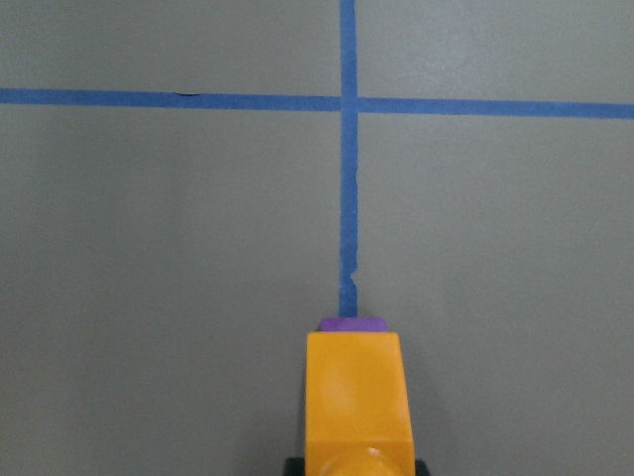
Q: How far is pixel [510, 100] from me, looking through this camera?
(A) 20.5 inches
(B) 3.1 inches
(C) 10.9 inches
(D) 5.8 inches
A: C
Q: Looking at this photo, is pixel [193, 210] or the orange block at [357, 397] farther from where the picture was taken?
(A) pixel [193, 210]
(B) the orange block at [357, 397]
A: A
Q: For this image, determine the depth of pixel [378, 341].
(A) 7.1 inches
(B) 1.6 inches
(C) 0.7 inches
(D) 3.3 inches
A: A
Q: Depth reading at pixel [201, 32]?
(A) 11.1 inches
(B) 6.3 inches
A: A
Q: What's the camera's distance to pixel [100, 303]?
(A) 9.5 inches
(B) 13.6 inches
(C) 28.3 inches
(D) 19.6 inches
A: A
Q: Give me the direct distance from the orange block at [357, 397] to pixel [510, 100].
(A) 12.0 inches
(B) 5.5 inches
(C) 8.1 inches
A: C
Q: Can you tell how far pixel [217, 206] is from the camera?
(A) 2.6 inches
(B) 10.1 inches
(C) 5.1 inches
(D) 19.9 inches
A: B
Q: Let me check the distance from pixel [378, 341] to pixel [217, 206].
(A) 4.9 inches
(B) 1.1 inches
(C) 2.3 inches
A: A
